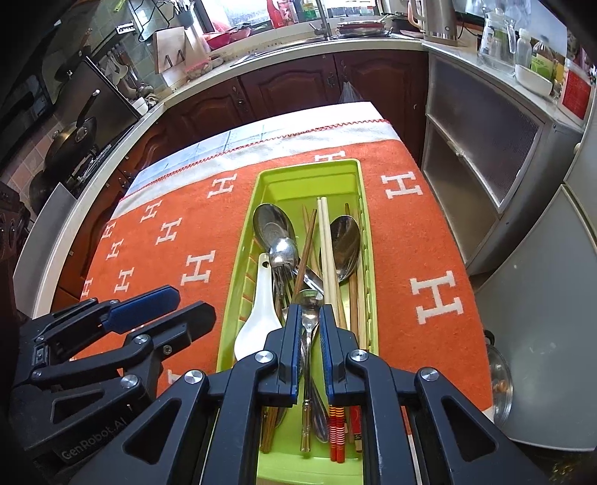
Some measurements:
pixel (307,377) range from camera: 16.6 centimetres
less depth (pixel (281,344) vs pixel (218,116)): pixel (281,344)
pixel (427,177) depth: 93.8 centimetres
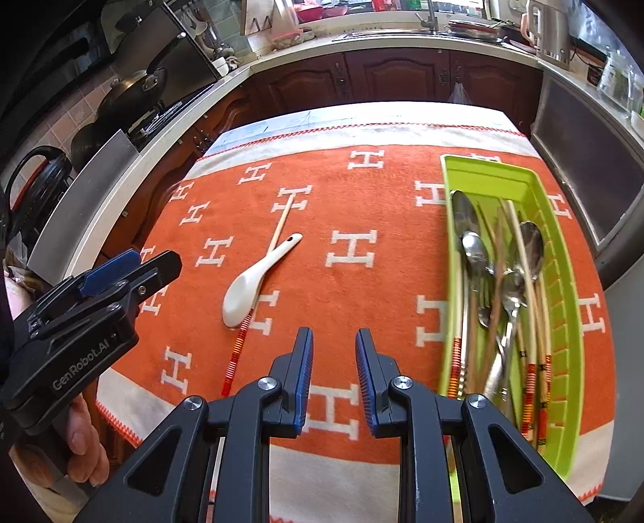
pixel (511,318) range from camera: 15.9 centimetres
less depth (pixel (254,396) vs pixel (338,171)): pixel (254,396)
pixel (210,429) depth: 6.2 centimetres
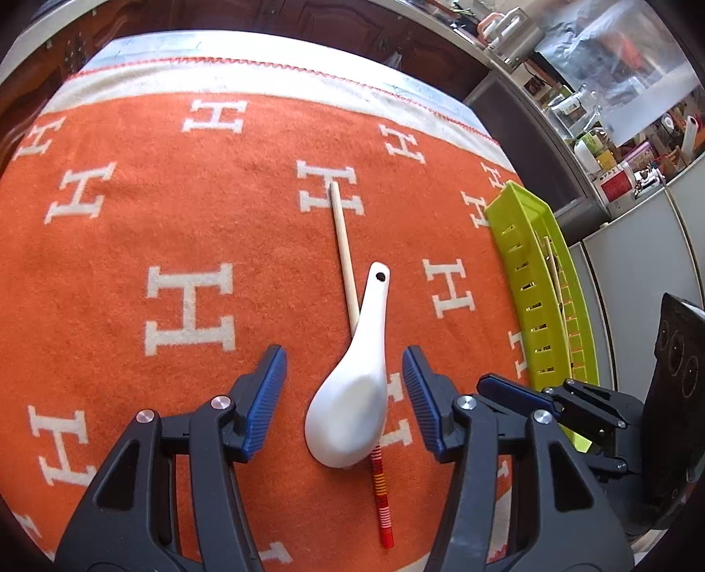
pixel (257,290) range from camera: 13.3 centimetres
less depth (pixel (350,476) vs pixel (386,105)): pixel (350,476)
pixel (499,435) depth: 6.5 centimetres
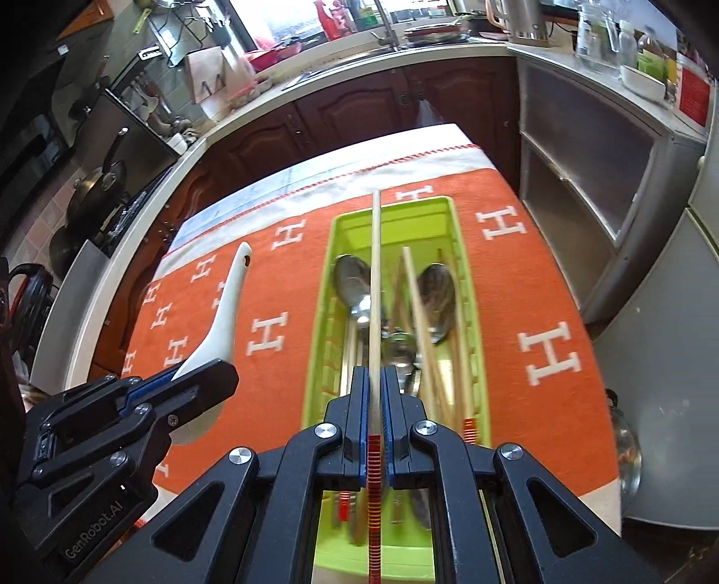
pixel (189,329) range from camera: 32.9 centimetres
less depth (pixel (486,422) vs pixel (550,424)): pixel (486,422)
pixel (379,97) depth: 69.3 centimetres
